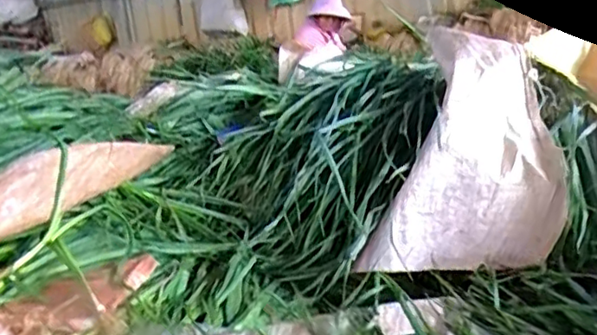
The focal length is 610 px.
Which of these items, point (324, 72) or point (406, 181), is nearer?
point (406, 181)

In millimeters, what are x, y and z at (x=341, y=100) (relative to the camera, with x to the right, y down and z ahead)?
(77, -120, 1090)

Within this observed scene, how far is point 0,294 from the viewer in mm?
743

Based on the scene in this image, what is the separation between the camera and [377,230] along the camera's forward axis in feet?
3.125

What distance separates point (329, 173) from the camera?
40.64 inches

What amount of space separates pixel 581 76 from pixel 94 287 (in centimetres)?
91.9

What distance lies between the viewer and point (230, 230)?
1.095 m

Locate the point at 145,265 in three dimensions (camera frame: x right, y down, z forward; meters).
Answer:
(-0.222, 0.143, 0.883)

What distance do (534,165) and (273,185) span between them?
0.436 m

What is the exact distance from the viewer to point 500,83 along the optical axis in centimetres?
104.7

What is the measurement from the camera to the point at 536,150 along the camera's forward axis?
3.263ft

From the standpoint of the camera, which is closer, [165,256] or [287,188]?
[165,256]

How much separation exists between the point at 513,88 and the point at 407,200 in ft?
0.950

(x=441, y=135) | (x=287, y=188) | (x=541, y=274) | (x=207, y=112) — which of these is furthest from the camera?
(x=207, y=112)

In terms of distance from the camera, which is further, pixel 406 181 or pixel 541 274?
pixel 406 181

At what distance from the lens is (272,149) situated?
110.8 cm

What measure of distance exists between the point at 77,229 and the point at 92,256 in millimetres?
45

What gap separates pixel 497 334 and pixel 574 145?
1.450 ft

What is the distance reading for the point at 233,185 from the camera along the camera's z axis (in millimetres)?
1107

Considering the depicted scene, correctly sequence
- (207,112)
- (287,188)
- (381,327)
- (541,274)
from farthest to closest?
(207,112)
(287,188)
(541,274)
(381,327)

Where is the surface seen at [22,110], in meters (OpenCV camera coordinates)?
(-0.443, -0.091, 0.973)

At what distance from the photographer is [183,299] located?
0.824 m

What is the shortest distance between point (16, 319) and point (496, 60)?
0.855 metres
